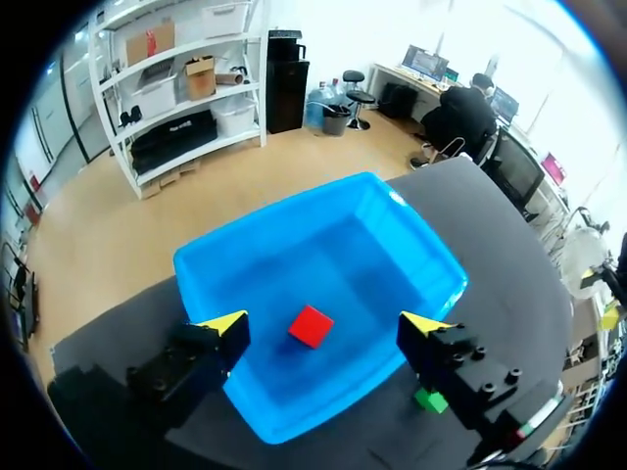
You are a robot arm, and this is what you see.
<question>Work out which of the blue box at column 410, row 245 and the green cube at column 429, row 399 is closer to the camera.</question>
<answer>the green cube</answer>
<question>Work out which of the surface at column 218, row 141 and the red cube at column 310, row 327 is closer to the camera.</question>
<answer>the red cube at column 310, row 327</answer>
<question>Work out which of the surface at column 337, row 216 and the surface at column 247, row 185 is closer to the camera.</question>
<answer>the surface at column 337, row 216</answer>
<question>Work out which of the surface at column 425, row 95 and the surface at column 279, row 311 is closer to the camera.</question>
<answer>the surface at column 279, row 311</answer>
